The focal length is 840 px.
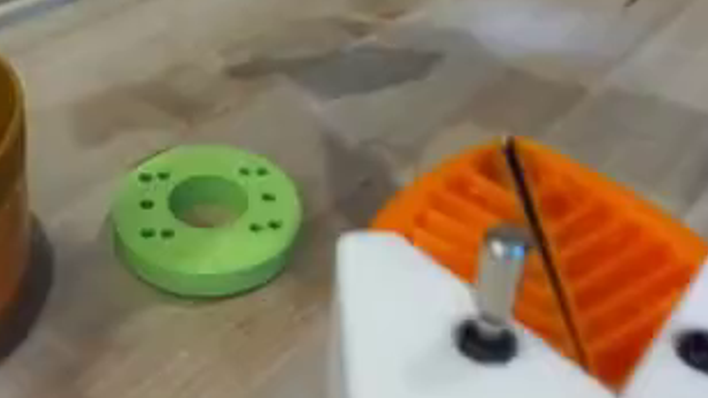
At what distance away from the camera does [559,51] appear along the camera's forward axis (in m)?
0.569

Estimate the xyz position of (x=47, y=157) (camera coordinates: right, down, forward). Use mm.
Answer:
(-161, -21, 429)

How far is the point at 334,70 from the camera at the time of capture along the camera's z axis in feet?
1.710

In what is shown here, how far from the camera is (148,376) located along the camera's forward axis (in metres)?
0.339

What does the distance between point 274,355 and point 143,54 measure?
24.2 cm

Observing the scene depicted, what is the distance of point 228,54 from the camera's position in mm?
522

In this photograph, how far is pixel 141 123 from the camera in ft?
1.508

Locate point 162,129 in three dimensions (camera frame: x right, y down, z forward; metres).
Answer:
(-0.106, -0.038, 0.456)

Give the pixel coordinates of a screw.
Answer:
[493,286]

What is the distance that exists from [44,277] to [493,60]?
1.039 feet

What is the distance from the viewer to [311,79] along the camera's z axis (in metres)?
0.512

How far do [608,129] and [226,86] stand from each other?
22.8 centimetres

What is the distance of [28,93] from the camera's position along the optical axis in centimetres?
46.8

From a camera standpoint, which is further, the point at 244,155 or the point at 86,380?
the point at 244,155

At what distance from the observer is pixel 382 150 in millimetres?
466

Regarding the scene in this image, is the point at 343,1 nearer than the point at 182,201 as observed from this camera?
No

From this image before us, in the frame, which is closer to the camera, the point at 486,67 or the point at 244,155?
the point at 244,155

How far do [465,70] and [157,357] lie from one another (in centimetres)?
28.7
